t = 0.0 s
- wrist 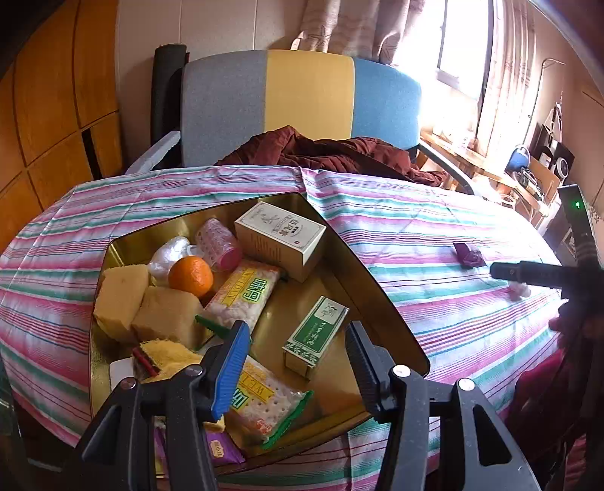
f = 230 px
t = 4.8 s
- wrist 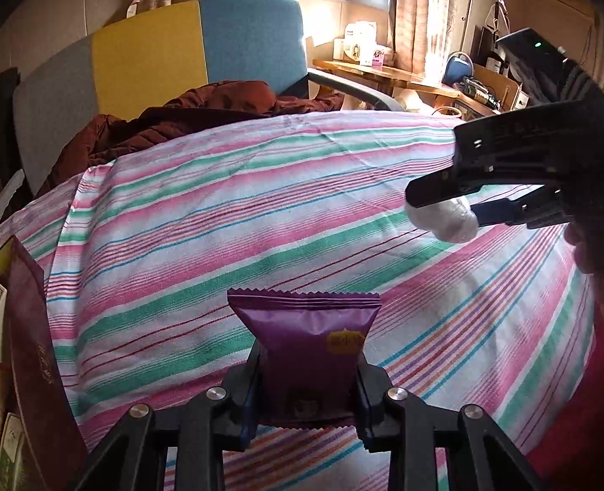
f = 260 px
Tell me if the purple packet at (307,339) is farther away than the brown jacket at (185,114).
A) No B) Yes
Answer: A) No
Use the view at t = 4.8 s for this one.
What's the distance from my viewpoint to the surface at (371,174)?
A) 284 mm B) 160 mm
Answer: A) 284 mm
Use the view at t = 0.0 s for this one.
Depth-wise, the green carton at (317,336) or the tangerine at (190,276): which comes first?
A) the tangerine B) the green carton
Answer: B) the green carton
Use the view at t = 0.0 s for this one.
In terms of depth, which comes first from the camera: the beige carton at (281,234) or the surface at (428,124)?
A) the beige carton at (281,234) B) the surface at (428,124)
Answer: A) the beige carton at (281,234)
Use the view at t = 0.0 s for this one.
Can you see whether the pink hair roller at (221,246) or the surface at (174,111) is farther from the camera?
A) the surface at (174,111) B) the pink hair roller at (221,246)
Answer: A) the surface at (174,111)
